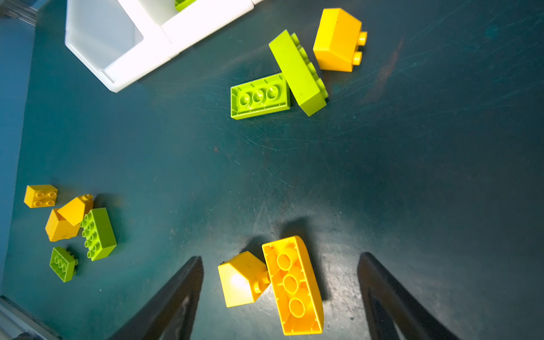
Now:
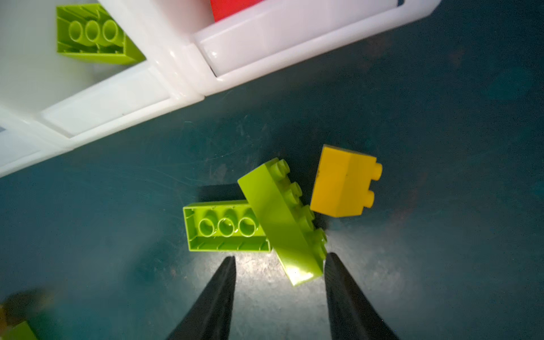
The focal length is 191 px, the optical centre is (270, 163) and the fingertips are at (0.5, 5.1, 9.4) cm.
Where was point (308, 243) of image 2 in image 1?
[313, 78]
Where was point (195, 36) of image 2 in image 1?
out of view
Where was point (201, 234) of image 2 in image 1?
[240, 105]
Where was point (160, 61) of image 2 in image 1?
out of view
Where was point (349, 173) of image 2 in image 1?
[338, 21]
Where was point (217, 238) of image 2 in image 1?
[251, 106]
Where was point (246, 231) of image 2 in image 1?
[271, 96]
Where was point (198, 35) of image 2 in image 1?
out of view
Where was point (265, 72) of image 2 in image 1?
out of view
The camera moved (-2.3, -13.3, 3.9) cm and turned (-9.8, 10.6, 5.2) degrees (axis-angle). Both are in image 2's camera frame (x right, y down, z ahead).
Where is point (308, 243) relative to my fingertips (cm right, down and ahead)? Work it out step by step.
In image 1: (313, 78)
Lens distortion: small
With the camera's turn undone = (313, 78) rotated by (9.8, -10.6, -5.2) degrees = (269, 35)
Parallax in y = 35 - 243 = -208 px
Pixels from centre = 35 - 163 = -128 px
Depth = (focal length * move down - pixels from centre * move ahead) / parallax = (191 * (-13.3) - (-128) * 3.9) / (-208) = (-2540.3 - (-499.2)) / (-208) = -2041.1 / (-208) = 9.8 cm
Right of the camera: about 2.0 cm
Down from the camera: about 3.8 cm
Offset = (right, down, depth) - fingertips = (2.0, 3.8, 9.8) - (0.5, 5.1, 9.4) = (1.5, -1.3, 0.4) cm
Between the fingers? maybe
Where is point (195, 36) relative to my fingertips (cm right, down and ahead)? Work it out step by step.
In image 1: out of view, so can't triangulate
Depth by eye: about 9.2 cm
Right of the camera: about -3.6 cm
Down from the camera: about -5.7 cm
Offset = (right, down, depth) - fingertips = (-3.6, -5.7, 9.2) - (0.5, 5.1, 9.4) = (-4.1, -10.8, -0.2) cm
Between the fingers? no
